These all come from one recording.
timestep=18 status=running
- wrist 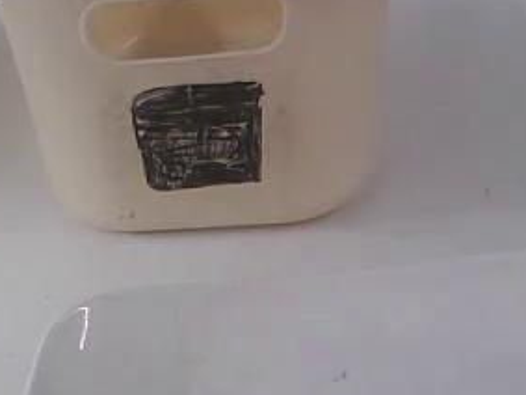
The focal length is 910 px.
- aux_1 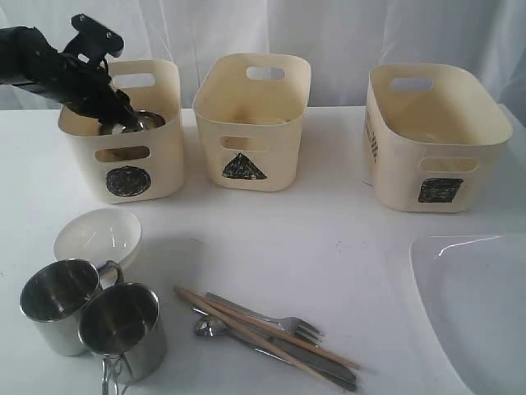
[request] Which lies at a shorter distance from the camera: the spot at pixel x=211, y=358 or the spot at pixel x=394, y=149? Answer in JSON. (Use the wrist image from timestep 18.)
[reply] {"result": "spot at pixel x=211, y=358"}
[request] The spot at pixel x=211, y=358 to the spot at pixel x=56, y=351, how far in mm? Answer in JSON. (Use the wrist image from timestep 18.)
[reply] {"result_mm": 67}
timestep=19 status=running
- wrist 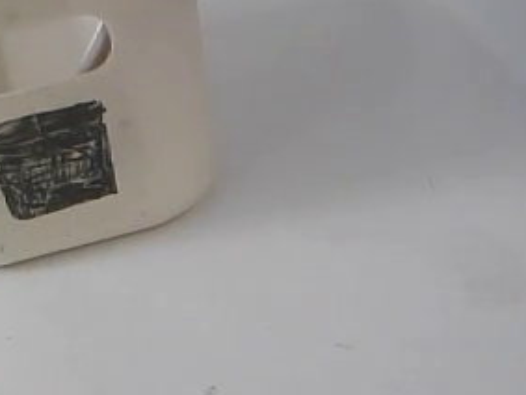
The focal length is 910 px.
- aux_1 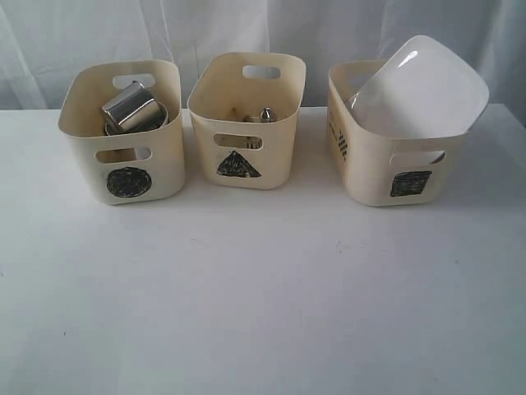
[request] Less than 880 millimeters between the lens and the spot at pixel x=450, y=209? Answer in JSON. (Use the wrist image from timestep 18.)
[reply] {"result": true}
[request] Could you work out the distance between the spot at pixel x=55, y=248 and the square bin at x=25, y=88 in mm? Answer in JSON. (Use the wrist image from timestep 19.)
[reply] {"result_mm": 85}
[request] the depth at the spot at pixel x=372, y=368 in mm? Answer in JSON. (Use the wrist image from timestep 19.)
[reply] {"result_mm": 363}
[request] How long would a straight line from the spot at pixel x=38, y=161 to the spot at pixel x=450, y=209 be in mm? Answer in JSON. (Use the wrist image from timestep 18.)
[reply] {"result_mm": 232}
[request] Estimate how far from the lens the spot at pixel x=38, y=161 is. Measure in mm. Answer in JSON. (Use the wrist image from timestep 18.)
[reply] {"result_mm": 524}
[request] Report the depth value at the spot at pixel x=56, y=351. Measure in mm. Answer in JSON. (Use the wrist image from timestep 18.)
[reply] {"result_mm": 380}
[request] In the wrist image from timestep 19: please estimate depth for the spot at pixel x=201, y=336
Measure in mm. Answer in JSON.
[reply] {"result_mm": 390}
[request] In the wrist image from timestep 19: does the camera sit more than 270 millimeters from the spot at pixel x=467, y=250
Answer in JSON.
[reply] {"result": true}
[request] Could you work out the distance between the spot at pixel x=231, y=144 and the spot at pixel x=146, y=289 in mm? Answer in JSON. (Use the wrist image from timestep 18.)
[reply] {"result_mm": 75}
